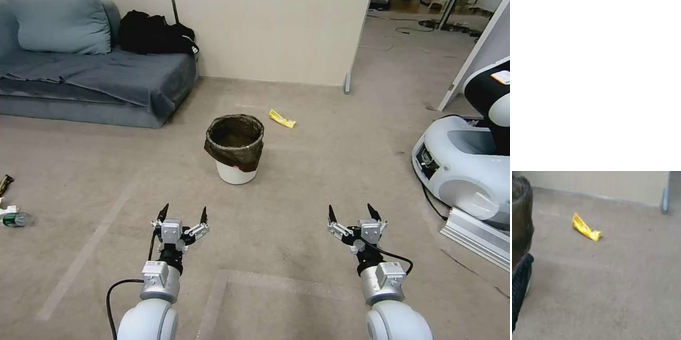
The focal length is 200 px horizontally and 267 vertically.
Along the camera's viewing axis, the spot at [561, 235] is 40.7 inches out.
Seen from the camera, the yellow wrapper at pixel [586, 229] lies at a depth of 41.2 inches.
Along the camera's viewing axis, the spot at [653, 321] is 24.3 inches out.
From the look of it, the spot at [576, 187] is 63.2 inches from the camera.
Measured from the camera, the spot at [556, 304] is 25.6 inches away.
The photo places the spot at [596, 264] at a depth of 33.6 inches.
